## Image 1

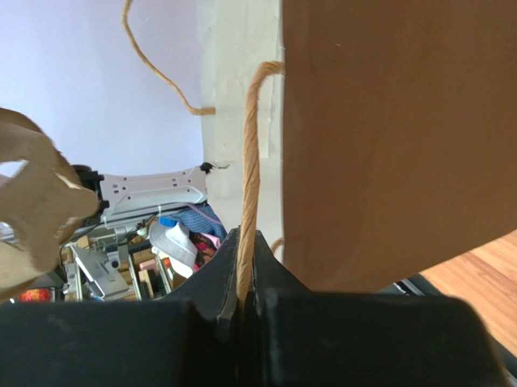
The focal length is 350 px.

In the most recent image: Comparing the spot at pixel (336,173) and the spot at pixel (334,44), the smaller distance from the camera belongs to the spot at pixel (334,44).
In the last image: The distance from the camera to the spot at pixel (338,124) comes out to 14.9 cm.
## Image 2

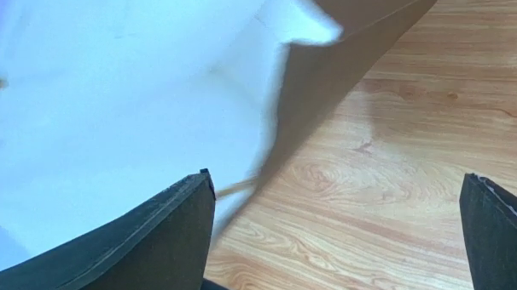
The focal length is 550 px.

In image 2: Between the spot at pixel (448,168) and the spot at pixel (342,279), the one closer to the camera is the spot at pixel (448,168).
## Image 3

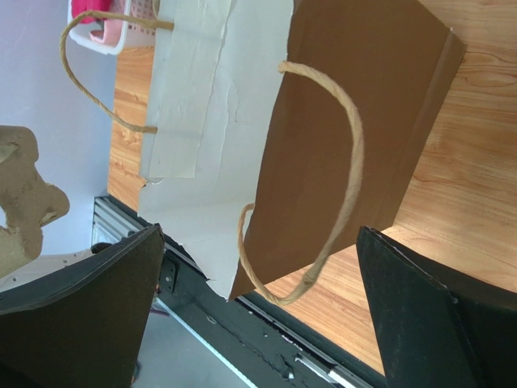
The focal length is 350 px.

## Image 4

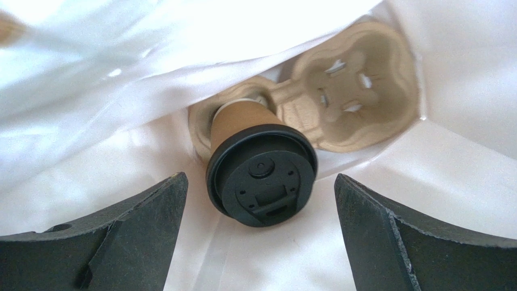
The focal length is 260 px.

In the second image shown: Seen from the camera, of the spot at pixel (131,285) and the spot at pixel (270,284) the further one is the spot at pixel (270,284).
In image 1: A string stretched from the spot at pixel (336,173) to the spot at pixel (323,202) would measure 1.5 cm.
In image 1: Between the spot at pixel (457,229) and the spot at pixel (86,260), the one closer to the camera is the spot at pixel (457,229).
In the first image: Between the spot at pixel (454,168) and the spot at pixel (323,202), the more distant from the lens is the spot at pixel (454,168).
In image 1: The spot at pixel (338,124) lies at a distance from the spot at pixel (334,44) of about 3.2 cm.
